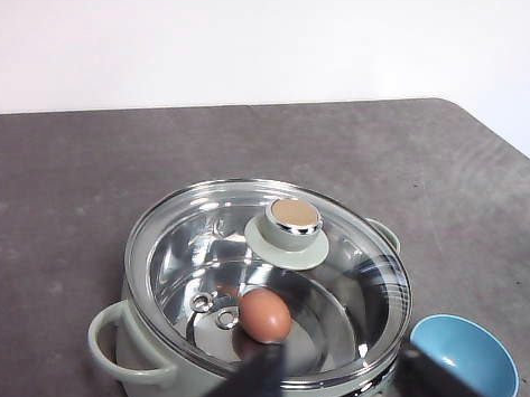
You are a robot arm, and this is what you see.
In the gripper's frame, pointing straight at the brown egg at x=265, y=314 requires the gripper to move down.
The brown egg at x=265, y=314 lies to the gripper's left.
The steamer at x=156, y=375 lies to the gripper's left.
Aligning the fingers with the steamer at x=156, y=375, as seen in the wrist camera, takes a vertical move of 12.8 cm down.
